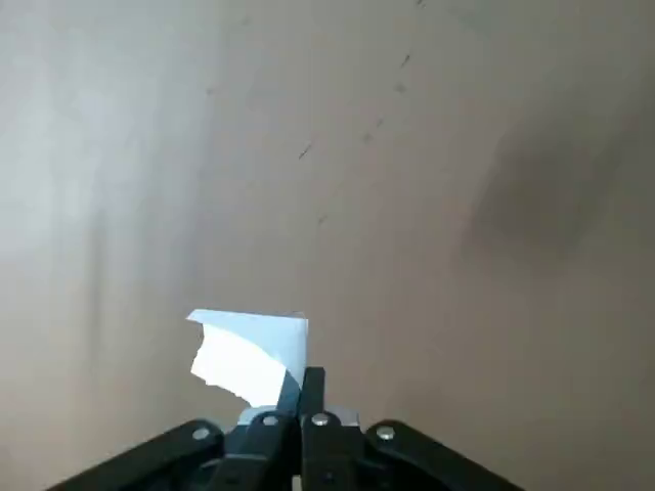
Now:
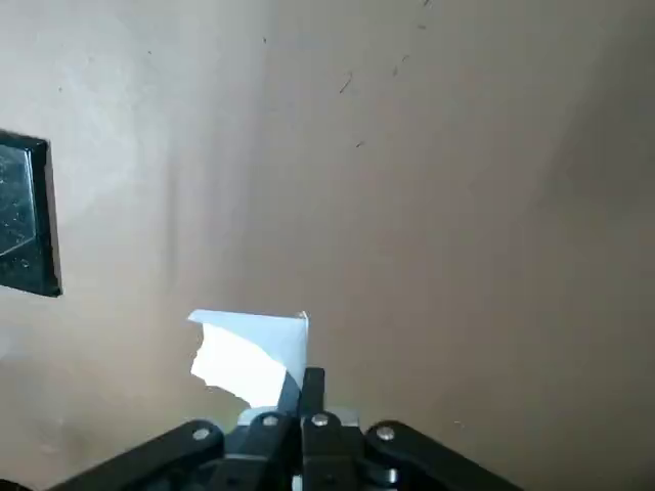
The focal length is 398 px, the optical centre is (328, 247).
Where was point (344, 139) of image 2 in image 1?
[303, 212]
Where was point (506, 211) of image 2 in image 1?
[496, 307]
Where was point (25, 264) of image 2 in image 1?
out of view
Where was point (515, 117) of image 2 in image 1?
[511, 199]
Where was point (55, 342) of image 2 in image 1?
out of view
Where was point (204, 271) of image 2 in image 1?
[133, 352]
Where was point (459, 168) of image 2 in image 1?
[441, 254]
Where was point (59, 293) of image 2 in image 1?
out of view
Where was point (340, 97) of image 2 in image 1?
[300, 163]
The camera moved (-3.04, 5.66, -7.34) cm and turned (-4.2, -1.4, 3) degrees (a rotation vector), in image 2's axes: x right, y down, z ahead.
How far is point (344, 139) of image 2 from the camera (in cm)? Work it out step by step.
Same point in image 1: (303, 212)
Lens distortion: small
Corrected for the turn = (303, 212) rotated by (4.2, 1.4, -3) degrees = (310, 184)
Shift in y = 184 - 139 = 45 px
Pixels from centre = 184 - 247 = -63 px
Depth = (focal length * move down - pixels from centre * move ahead) / shift = (398 * 5.66 - (-63) * (-7.34)) / 45 = (2252.68 - 462.42) / 45 = 1790.26 / 45 = 39.8 cm
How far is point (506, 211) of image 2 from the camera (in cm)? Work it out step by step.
Same point in image 1: (496, 307)
Lens distortion: small
Corrected for the turn = (496, 307) rotated by (4.2, 1.4, -3) degrees = (508, 269)
Shift in y = 269 - 211 = 58 px
Pixels from centre = 269 - 247 = 22 px
Depth = (focal length * move down - pixels from centre * move ahead) / shift = (398 * 5.66 - 22 * (-7.34)) / 58 = (2252.68 - (-161.48)) / 58 = 2414.16 / 58 = 41.6 cm
